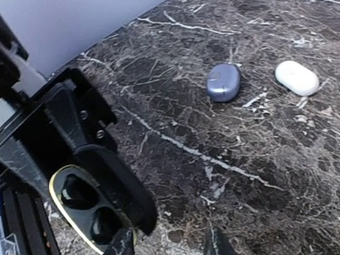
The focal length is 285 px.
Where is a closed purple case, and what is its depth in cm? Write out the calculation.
Position in the image: (224, 81)
Edge pixels: (206, 82), (239, 82)
Size in the image = 239 - 206 = 33 px
Actual size ≈ 4.6 cm
Depth = focal length * actual size / size in the image = 285 * 4.6 / 33 = 39.7 cm
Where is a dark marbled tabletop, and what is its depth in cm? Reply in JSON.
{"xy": [308, 171], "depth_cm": 27.1}
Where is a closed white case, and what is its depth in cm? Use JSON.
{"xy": [297, 77], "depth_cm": 34.4}
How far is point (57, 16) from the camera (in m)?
0.623
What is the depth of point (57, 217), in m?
0.331
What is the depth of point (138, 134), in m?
0.396
